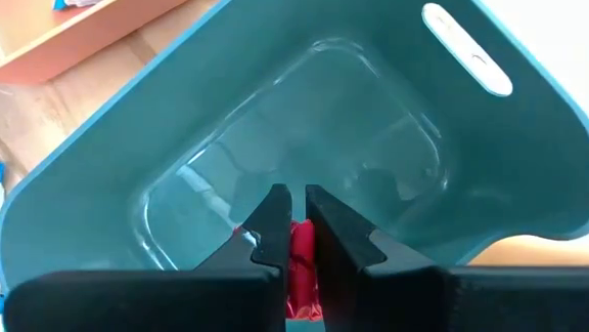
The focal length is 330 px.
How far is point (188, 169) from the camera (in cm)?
19.9
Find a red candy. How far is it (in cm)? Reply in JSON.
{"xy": [301, 252], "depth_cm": 8.5}
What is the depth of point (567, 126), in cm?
11.3
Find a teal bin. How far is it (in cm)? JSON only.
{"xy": [357, 117], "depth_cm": 19.1}
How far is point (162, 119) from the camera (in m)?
0.157
